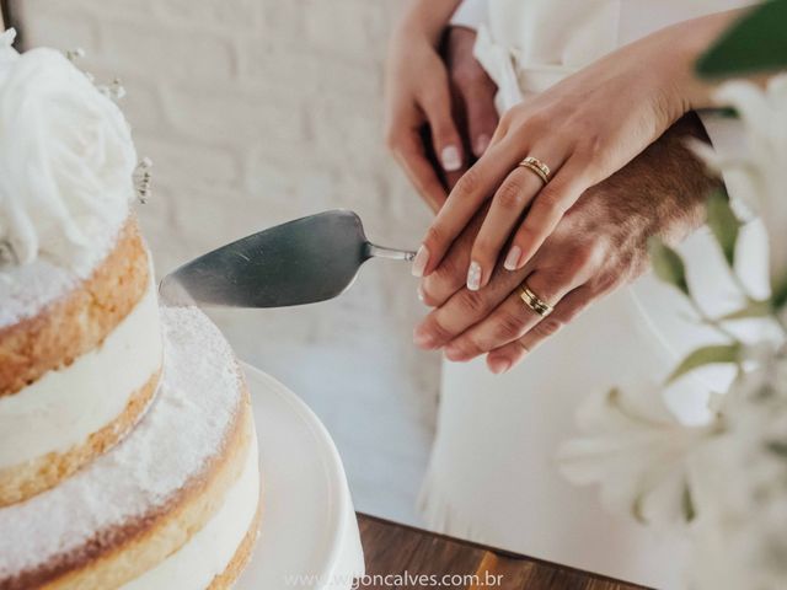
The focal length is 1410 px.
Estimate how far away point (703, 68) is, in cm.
46.2
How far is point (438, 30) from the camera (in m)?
1.134
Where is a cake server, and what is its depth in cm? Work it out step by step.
Location: (279, 264)
Endpoints: (159, 291), (412, 252)
Span in pixels = √((412 - 159)² + (291 - 252)²) = 256 px
Real span ≈ 15.5 cm
Distance from the camera = focal length · real span / span in pixels = 1410 · 15.5 / 256 = 85.4 cm
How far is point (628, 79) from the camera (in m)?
0.885
